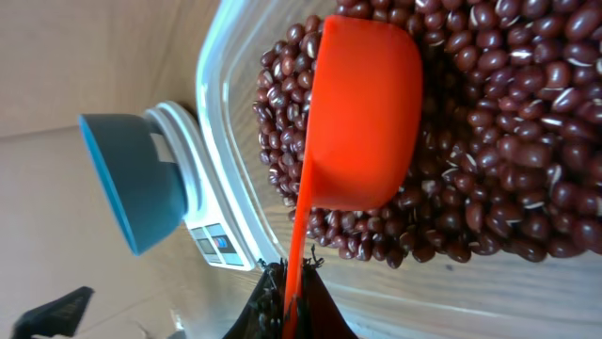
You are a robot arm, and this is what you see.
Can you tell how far point [533, 244] is from the camera (cm)? Answer: 7.7
How far back from the lens is point [325, 75] (cm)? Answer: 8.9
Could you tell me how far apart point [363, 175] and point [367, 192] really are (cm)? Answer: 0.6
